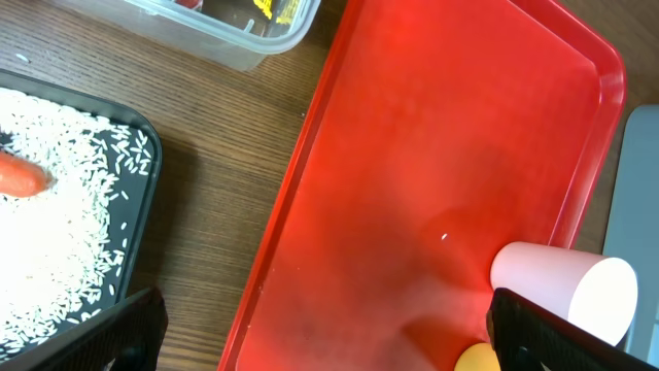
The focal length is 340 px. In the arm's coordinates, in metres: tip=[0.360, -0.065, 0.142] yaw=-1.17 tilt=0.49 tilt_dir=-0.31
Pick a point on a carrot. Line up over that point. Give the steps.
Carrot: at (24, 178)
Where the gripper would land: (257, 213)
Error right in the image ≈ -0.126 m
Error up in the image ≈ 0.028 m
Image right, in the arm's axes = (cos(yaw), sin(yaw)) = (cos(-1.17), sin(-1.17)) = (0.390, -0.921)
Image up, in the arm's axes = (-sin(yaw), cos(yaw)) = (0.921, 0.390)
Move = error right * image right + error up * image up = -0.126 * (0.390, -0.921) + 0.028 * (0.921, 0.390) = (-0.023, 0.127) m
Target = tip + move = (0.360, -0.065) + (-0.023, 0.127) = (0.337, 0.062) m
Length of the move = sqrt((-0.023)^2 + 0.127^2) = 0.129 m
Lined up to begin with (within 0.02 m)? 0.129 >= 0.02, so no
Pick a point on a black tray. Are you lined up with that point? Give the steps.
Black tray: at (129, 211)
Where the gripper would land: (257, 213)
Error right in the image ≈ -0.081 m
Error up in the image ≈ 0.006 m
Image right, in the arm's axes = (cos(yaw), sin(yaw)) = (cos(-1.17), sin(-1.17)) = (0.390, -0.921)
Image up, in the arm's axes = (-sin(yaw), cos(yaw)) = (0.921, 0.390)
Move = error right * image right + error up * image up = -0.081 * (0.390, -0.921) + 0.006 * (0.921, 0.390) = (-0.026, 0.077) m
Target = tip + move = (0.360, -0.065) + (-0.026, 0.077) = (0.334, 0.012) m
Length of the move = sqrt((-0.026)^2 + 0.077^2) = 0.081 m
Lined up (within 0.02 m)? 0.081 >= 0.02, so no
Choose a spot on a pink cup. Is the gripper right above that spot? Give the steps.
Pink cup: at (580, 283)
Where the gripper would land: (257, 213)
Error right in the image ≈ 0.214 m
Error up in the image ≈ -0.046 m
Image right, in the arm's axes = (cos(yaw), sin(yaw)) = (cos(-1.17), sin(-1.17)) = (0.390, -0.921)
Image up, in the arm's axes = (-sin(yaw), cos(yaw)) = (0.921, 0.390)
Move = error right * image right + error up * image up = 0.214 * (0.390, -0.921) + (-0.046) * (0.921, 0.390) = (0.041, -0.215) m
Target = tip + move = (0.360, -0.065) + (0.041, -0.215) = (0.401, -0.280) m
Length of the move = sqrt(0.041^2 + (-0.215)^2) = 0.219 m
Lined up (within 0.02 m)? 0.219 >= 0.02, so no
